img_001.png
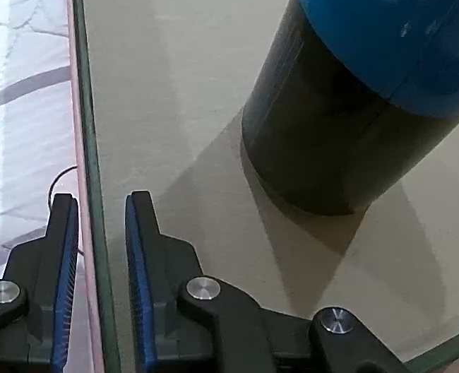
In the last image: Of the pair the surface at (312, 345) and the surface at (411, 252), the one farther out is the surface at (411, 252).
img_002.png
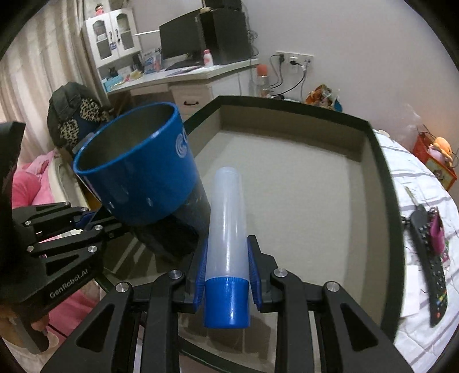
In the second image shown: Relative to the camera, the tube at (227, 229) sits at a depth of 11.2 cm.
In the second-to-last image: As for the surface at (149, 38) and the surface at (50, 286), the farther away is the surface at (149, 38).
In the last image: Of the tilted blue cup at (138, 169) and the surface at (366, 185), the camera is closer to the tilted blue cup at (138, 169).
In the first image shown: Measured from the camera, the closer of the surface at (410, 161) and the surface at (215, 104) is the surface at (410, 161).
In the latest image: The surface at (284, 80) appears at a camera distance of 93.3 cm.
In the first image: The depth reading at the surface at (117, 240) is 13.9 cm.
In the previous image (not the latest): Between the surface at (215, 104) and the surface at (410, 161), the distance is 8.1 cm.
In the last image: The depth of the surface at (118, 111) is 159.0 cm.
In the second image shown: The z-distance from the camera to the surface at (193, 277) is 7.5 cm.
